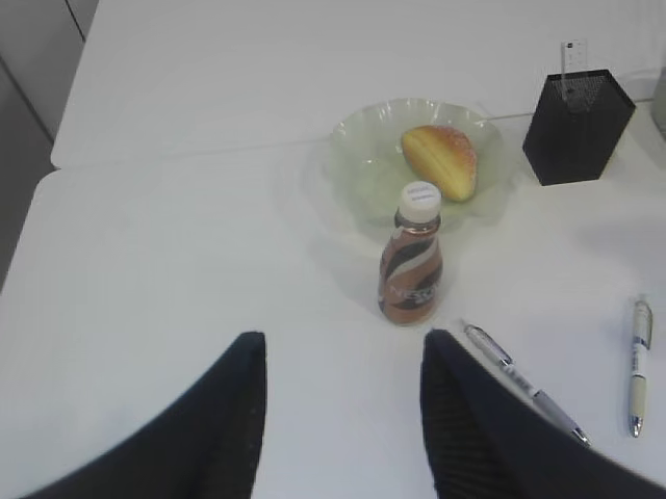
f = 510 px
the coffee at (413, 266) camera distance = 16.9 inches
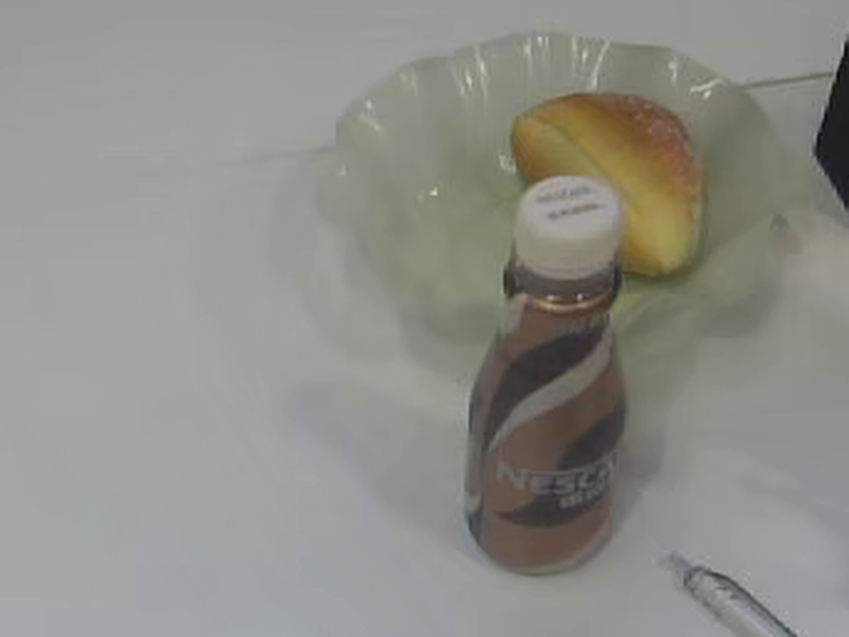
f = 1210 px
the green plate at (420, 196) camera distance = 24.1 inches
